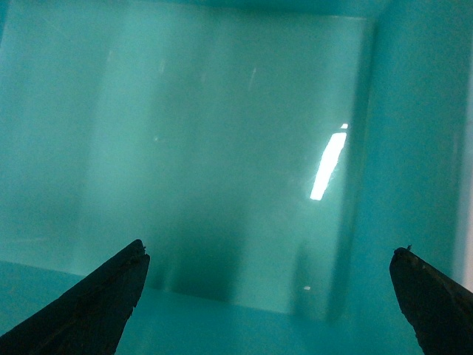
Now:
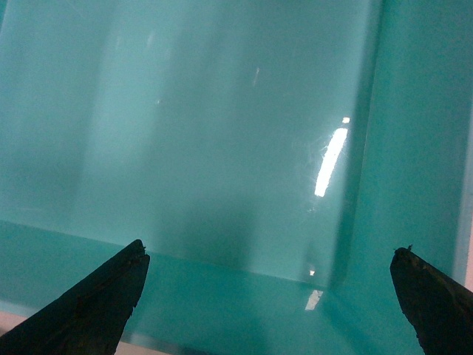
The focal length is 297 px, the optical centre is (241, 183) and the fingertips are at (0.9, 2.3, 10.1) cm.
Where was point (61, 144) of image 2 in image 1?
[60, 180]
